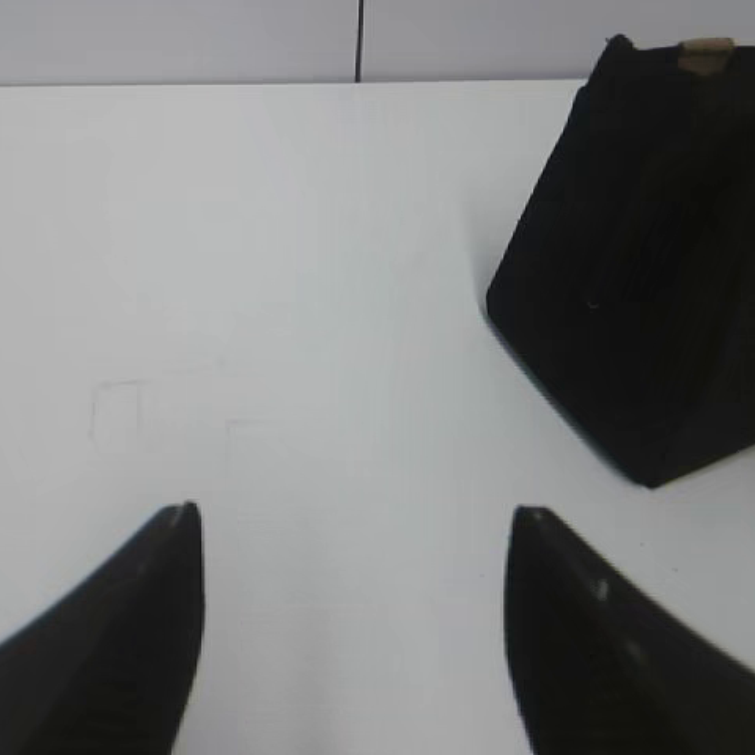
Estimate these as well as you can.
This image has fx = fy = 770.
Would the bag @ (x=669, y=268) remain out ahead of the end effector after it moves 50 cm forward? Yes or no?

no

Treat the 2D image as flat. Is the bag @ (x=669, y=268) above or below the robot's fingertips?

The bag @ (x=669, y=268) appears above the robot's fingertips in the 2D image.

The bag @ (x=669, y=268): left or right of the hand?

From what I can see, right.

